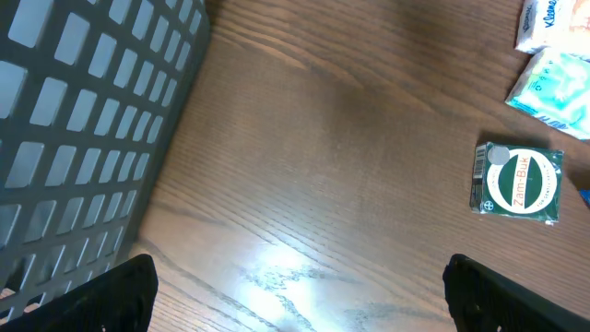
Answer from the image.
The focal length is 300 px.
How distant is the teal packet located at <549, 93> from the gripper fingertips, in cm?

28.4

How far does the green Zam-Buk box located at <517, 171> sit from the gripper fingertips, in cm?

25.2

